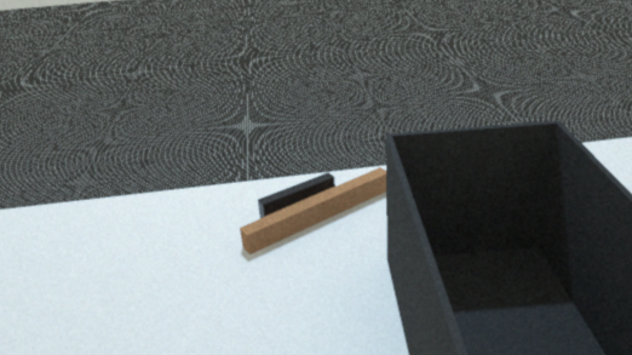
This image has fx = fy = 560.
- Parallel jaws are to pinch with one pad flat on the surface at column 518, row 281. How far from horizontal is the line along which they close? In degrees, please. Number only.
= 90
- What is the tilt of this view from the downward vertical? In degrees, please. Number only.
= 59
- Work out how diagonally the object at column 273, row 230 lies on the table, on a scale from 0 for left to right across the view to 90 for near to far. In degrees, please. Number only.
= 34
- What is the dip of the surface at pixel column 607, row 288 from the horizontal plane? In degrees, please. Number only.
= 90
